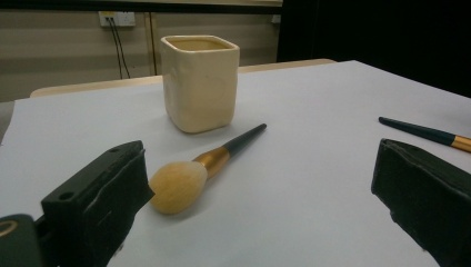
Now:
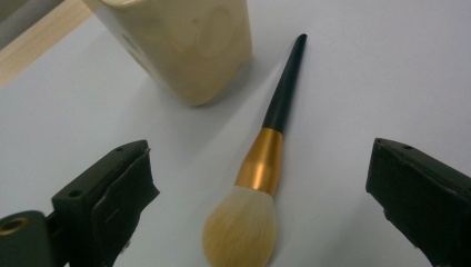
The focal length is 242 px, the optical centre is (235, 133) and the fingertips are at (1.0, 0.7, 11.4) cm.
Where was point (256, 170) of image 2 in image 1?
[205, 157]
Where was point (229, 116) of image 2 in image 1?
[203, 144]
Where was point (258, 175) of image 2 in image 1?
[205, 159]
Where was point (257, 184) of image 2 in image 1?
[202, 161]
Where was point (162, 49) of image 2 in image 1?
[186, 79]
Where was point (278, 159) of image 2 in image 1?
[221, 161]
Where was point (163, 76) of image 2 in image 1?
[177, 100]
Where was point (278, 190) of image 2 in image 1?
[214, 184]
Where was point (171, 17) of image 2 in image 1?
[197, 66]
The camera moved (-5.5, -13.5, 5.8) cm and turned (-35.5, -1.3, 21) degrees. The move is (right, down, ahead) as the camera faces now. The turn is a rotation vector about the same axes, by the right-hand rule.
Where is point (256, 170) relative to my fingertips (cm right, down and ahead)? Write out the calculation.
Same point in image 1: (205, 157)
Lens distortion: small
Without the rotation = (205, 157) rotated by (35.5, 1.3, -21) degrees = (189, 9)
Disparity in y = 9 − 170 = -161 px
Pixels from centre = 9 − 133 = -124 px
Depth = (focal length × move down − pixels from centre × move ahead) ÷ disparity = (242 × (-13.5) − (-124) × 5.8) ÷ (-161) = (-3267 − (-719.2)) ÷ (-161) = -2547.8 ÷ (-161) = 15.8 cm
Right of the camera = (x − centre x) × depth ÷ focal length = (256 − 235) × 15.8 ÷ 242 = 1.4 cm
Down from the camera = (y − centre y) × depth ÷ focal length = (170 − 133) × 15.8 ÷ 242 = 2.4 cm
Offset = (right, down, depth) − fingertips = (1.4, 2.4, 15.8) − (1.0, 0.7, 11.4) = (0.4, 1.7, 4.4) cm
Would closing now pinch that exact spot? no
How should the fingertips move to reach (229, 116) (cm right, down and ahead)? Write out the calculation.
Same point in image 1: (203, 144)
Lens distortion: small
Without the rotation = (203, 144) rotated by (35.5, 1.3, -21) degrees = (180, -6)
Disparity in y = -6 − 116 = -122 px
Pixels from centre = -6 − 133 = -139 px
Depth = (focal length × move down − pixels from centre × move ahead) ÷ disparity = (242 × (-13.5) − (-139) × 5.8) ÷ (-122) = (-3267 − (-806.2)) ÷ (-122) = -2460.8 ÷ (-122) = 20.2 cm
Right of the camera = (x − centre x) × depth ÷ focal length = (229 − 235) × 20.2 ÷ 242 = -0.5 cm
Down from the camera = (y − centre y) × depth ÷ focal length = (116 − 133) × 20.2 ÷ 242 = -1.4 cm
Offset = (right, down, depth) − fingertips = (-0.5, -1.4, 20.2) − (1.0, 0.7, 11.4) = (-1.5, -2.1, 8.8) cm
Would closing now pinch that exact spot? no
